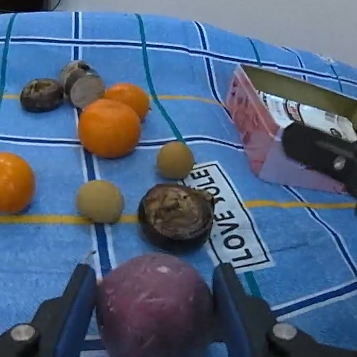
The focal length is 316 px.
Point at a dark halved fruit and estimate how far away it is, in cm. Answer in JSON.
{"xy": [174, 217], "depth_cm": 16.6}
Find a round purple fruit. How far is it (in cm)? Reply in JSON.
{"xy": [155, 312], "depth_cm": 8.9}
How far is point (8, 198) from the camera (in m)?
0.161
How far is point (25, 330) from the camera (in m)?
0.073
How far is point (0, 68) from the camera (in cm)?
28.7
